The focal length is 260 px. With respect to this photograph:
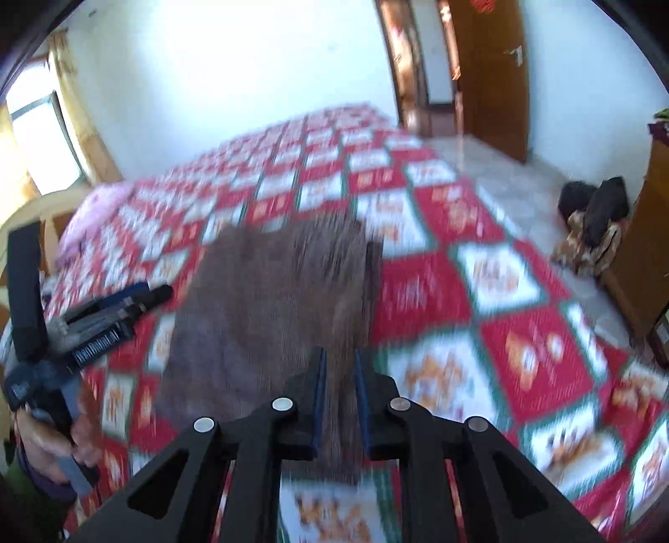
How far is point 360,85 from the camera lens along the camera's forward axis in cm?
148.6

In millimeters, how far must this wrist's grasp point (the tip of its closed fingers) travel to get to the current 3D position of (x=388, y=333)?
90

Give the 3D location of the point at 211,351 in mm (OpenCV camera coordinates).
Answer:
(-101, 49, 188)

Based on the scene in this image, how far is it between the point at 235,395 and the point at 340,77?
208.5 centimetres

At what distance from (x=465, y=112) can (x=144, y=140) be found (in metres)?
2.919

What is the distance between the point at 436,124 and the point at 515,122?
1.356m

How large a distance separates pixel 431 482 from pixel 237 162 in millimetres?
884

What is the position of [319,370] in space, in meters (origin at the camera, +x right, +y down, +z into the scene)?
(-0.006, 0.029, 0.090)

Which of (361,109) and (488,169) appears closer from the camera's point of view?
(361,109)

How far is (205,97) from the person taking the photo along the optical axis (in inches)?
54.04

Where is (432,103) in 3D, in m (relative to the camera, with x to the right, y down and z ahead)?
(1.373, -2.699, 2.828)

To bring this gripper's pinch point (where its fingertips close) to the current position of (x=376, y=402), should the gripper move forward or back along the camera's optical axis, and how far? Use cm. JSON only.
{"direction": "back", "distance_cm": 5.3}

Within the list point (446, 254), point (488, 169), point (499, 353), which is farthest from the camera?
point (488, 169)

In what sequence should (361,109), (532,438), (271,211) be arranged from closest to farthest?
1. (532,438)
2. (271,211)
3. (361,109)

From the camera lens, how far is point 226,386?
0.559 ft

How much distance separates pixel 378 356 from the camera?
199 millimetres

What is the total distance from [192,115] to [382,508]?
233.8cm

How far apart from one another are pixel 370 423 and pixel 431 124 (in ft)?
10.691

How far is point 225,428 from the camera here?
6.4 centimetres

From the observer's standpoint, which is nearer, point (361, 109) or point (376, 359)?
point (376, 359)

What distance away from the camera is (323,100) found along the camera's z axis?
156.0 centimetres

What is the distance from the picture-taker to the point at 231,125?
1593 mm

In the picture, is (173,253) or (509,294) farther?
(173,253)

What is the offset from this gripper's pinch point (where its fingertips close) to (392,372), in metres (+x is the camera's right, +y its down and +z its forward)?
(0.041, 0.025, 0.058)

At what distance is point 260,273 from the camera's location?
250 mm

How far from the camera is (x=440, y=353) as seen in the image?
0.186m

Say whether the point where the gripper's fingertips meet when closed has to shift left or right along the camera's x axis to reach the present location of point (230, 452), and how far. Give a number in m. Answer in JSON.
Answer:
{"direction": "left", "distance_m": 0.032}
